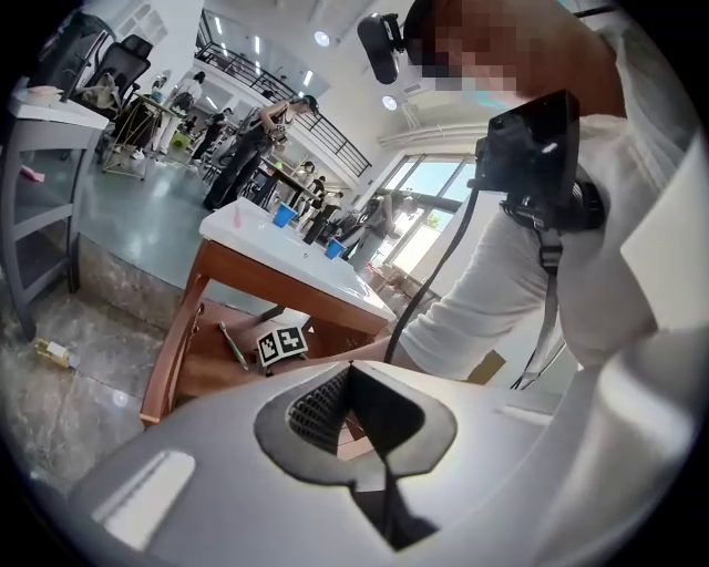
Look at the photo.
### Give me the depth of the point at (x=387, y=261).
Around 387.3 centimeters.

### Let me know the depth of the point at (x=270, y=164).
129.2 centimeters or so.

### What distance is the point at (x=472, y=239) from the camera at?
Depth: 233.9 centimeters.

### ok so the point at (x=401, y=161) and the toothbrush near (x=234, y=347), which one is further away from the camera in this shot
The point at (x=401, y=161) is farther.

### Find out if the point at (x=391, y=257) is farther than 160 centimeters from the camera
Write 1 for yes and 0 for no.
1

